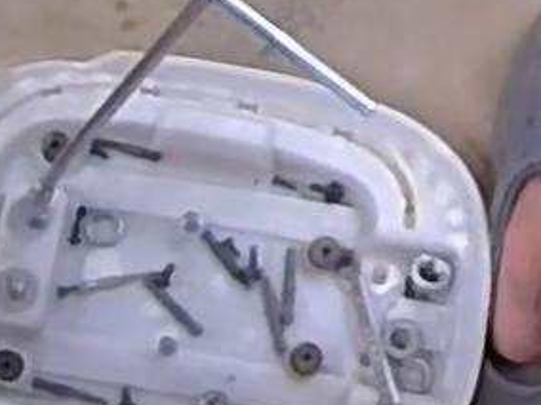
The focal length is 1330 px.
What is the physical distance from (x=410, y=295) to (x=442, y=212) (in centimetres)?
5.7

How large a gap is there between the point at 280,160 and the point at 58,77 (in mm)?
153

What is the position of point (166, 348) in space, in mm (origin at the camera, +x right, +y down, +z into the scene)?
(-64, 91, 826)

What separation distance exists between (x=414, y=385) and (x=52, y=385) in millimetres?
223

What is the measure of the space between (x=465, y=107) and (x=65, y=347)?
0.299 meters

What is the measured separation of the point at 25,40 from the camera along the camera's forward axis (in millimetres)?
877

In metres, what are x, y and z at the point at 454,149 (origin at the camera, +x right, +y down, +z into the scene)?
(0.118, -0.034, 0.850)

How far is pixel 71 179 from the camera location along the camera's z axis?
0.842 metres

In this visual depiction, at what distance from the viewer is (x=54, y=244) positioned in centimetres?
82.4

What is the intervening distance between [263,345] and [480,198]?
163mm

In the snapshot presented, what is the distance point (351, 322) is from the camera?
829 millimetres

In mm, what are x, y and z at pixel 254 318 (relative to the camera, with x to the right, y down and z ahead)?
(-10, 73, 836)

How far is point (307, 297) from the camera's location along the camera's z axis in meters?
0.836

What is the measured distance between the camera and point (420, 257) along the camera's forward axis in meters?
0.833

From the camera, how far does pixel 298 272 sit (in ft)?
2.753

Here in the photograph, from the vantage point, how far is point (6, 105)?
2.796 feet

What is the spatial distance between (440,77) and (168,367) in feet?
0.857

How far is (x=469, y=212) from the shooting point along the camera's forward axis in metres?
0.821
